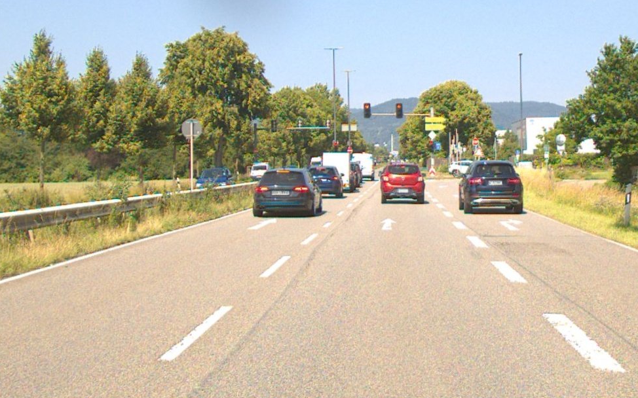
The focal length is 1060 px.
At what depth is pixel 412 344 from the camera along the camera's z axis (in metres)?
8.99

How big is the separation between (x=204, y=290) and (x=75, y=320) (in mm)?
2589

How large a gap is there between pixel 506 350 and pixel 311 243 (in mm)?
11884

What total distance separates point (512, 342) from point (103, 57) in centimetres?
7080

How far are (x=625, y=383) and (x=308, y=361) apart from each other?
2.39 m

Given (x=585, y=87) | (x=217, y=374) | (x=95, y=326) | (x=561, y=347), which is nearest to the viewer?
(x=217, y=374)

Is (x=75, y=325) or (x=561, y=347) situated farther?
(x=75, y=325)

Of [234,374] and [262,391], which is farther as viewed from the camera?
[234,374]

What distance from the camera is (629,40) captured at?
65005 millimetres

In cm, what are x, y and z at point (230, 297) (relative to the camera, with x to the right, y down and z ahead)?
(-98, 106, 1215)

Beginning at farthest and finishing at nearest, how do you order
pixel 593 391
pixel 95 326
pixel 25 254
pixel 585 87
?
pixel 585 87
pixel 25 254
pixel 95 326
pixel 593 391

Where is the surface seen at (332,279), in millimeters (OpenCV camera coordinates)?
(182, 1025, 14282)

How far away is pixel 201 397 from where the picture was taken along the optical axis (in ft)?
23.2

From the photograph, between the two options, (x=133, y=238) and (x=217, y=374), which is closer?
(x=217, y=374)

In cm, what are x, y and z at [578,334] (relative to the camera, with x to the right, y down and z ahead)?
(234, 118, 943)

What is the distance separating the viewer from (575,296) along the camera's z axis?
12092mm

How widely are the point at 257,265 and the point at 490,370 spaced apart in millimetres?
8636

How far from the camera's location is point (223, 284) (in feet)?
44.9

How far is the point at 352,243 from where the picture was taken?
67.6 ft

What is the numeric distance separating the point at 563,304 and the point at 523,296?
77cm

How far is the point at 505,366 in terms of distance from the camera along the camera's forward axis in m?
7.96

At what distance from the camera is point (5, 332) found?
9954 millimetres

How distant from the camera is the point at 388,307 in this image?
1120 cm
